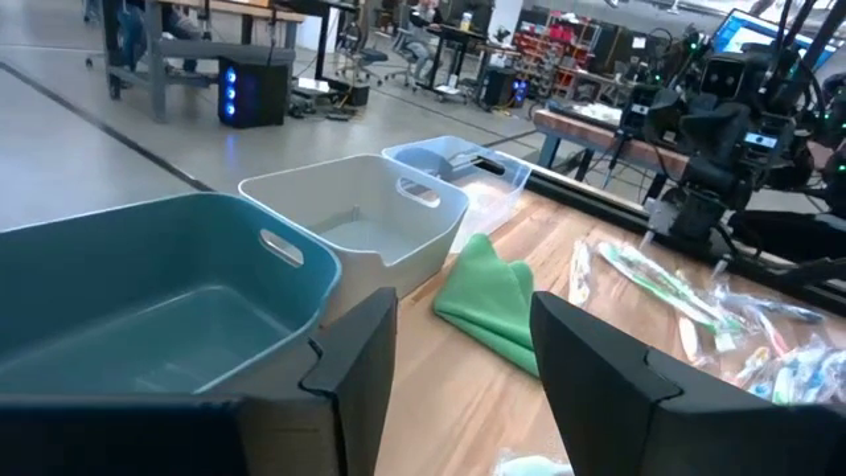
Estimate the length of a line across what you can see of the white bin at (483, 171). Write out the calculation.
True size ≈ 16.1 cm
Opposite edges: (440, 137), (501, 224)
Size in the image = √((501 − 440)² + (224 − 137)²) = 106 px
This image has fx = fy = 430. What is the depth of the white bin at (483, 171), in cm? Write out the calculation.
Depth = focal length × true size ÷ size in the image = 430 × 16.1 ÷ 106 = 65.3 cm
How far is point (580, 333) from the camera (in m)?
0.079
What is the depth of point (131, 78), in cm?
317.2
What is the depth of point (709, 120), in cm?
47.9
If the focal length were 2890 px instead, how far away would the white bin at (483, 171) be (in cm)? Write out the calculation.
Depth = focal length × true size ÷ size in the image = 2890 × 16.1 ÷ 106 = 439.0 cm
